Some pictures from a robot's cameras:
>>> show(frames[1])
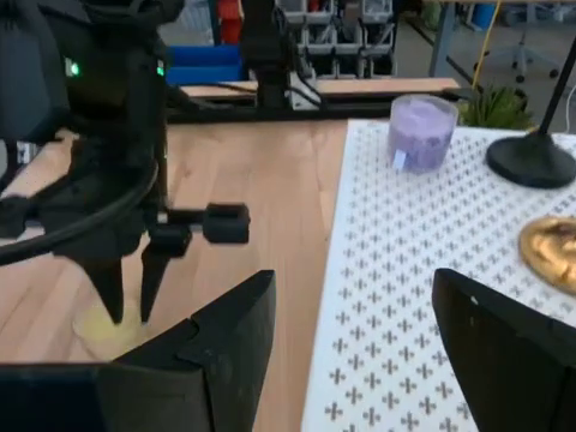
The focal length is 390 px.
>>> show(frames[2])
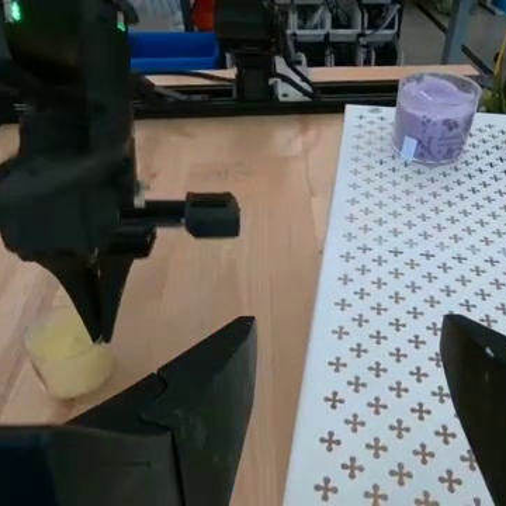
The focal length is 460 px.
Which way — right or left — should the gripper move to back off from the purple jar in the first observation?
Left
